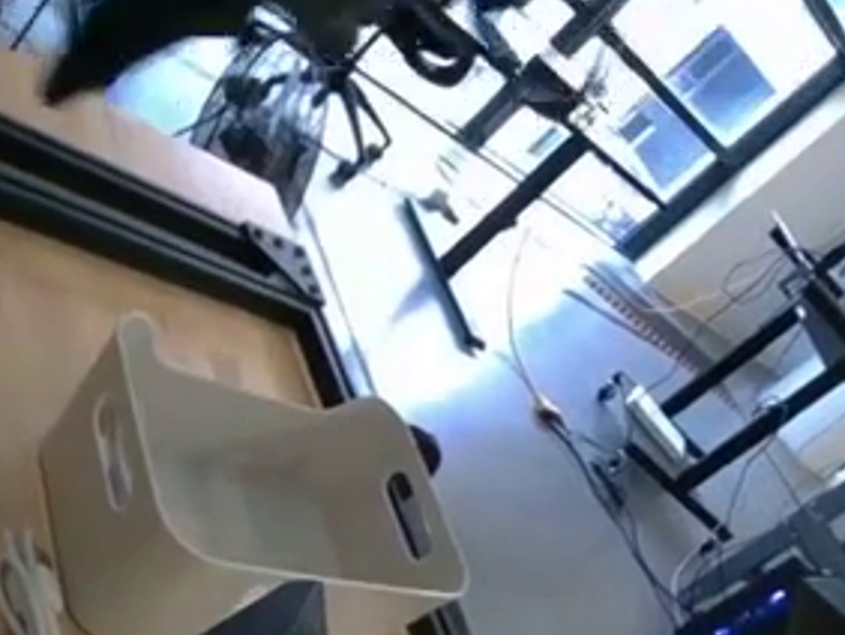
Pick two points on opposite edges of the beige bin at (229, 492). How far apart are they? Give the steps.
Actual size ~ 20.7 cm
Edges: (47, 486), (421, 470)
Apparent size = sqrt((421 - 47)**2 + (486 - 470)**2) = 374 px
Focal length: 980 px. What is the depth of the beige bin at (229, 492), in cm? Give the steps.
Depth = focal length * actual size / apparent size = 980 * 20.7 / 374 = 54.2 cm
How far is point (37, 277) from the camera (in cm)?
54.1
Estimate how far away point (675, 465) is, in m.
3.65
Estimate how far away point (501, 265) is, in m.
4.03
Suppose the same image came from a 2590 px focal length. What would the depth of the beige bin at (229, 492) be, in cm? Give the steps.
Depth = focal length * actual size / apparent size = 2590 * 20.7 / 374 = 143.4 cm
